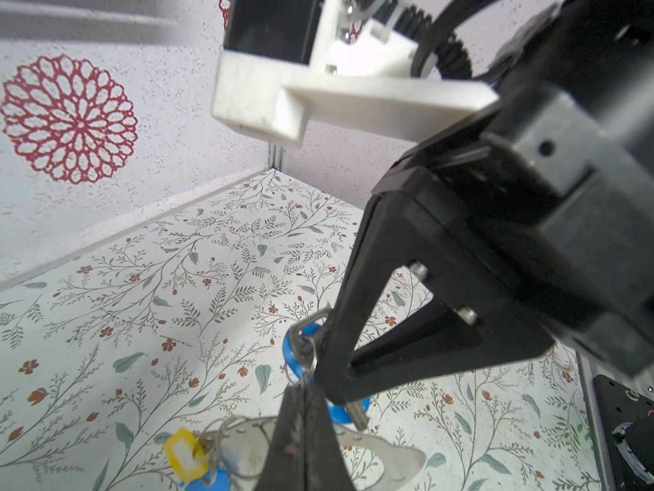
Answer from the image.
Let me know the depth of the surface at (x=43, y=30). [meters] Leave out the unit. 0.309
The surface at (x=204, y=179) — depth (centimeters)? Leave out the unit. 62.6
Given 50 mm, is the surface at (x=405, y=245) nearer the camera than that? Nope
